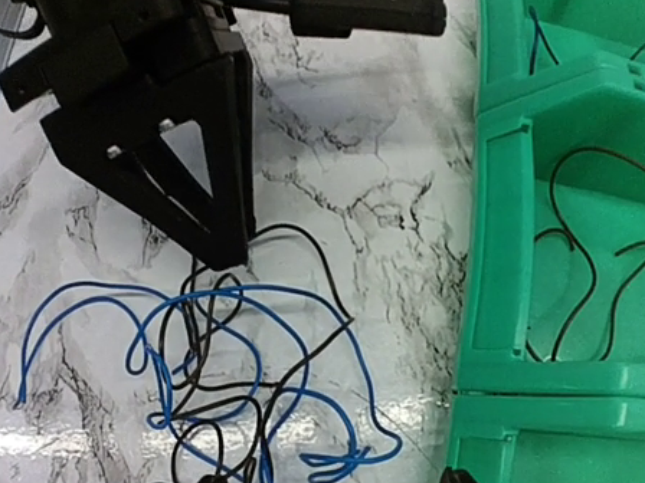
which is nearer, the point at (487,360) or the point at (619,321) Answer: point at (487,360)
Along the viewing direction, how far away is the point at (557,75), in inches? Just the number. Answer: 7.1
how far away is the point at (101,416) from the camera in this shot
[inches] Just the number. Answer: 7.8
